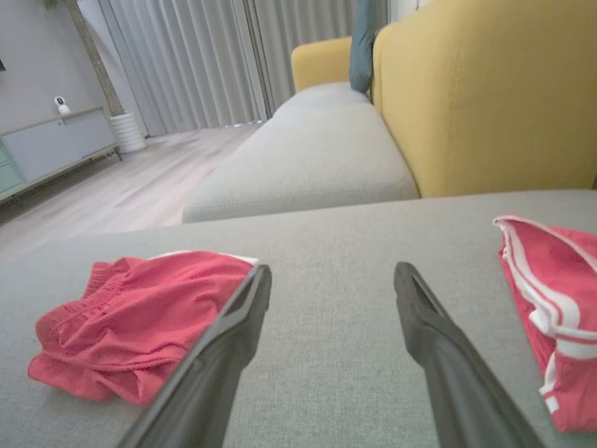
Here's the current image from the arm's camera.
Input: Which one's further back, the surface at (x=32, y=46) or the surface at (x=283, y=30)?
Output: surface at (x=283, y=30)
Input: Of the two, the surface at (x=388, y=93) and the surface at (x=444, y=360), which one is farther back?
Output: surface at (x=388, y=93)
Input: the surface at (x=556, y=74) vs the surface at (x=168, y=290), which is further away
Output: surface at (x=556, y=74)
Input: Please determine how far apart the surface at (x=283, y=30) and the surface at (x=556, y=74) are. Report lengths in m. Number only.
Output: 3.488
